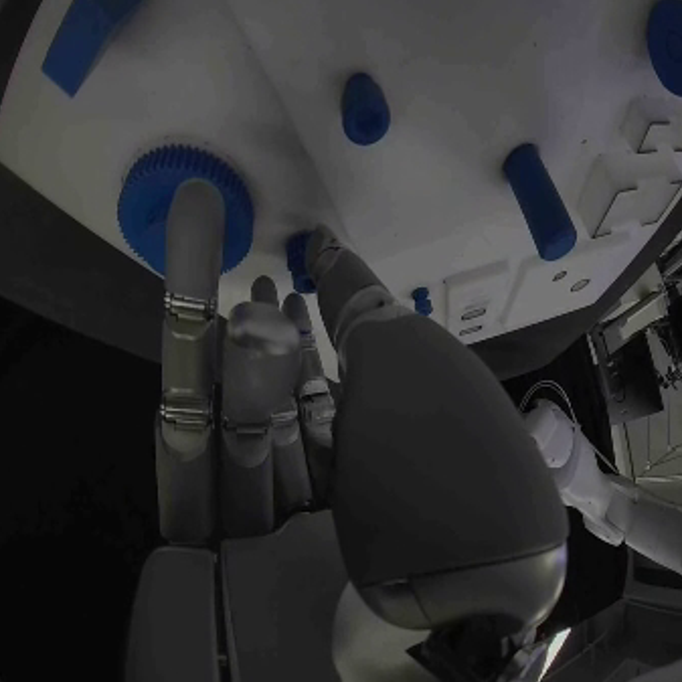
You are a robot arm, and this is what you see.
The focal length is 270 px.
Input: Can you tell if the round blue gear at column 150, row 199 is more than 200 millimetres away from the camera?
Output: nope
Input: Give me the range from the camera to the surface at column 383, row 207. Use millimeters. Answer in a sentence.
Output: The depth is 113 millimetres.
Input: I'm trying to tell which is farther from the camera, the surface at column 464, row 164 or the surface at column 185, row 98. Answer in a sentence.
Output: The surface at column 464, row 164 is the farther one.
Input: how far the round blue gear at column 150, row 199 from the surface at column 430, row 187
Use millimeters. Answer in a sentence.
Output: It comes to 114 millimetres.
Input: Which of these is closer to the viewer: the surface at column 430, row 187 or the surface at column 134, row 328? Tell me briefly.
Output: The surface at column 430, row 187, it seems.
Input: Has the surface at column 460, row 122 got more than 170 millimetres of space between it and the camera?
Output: nope
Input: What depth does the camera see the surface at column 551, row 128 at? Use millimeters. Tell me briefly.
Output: Roughly 76 millimetres from the viewpoint.
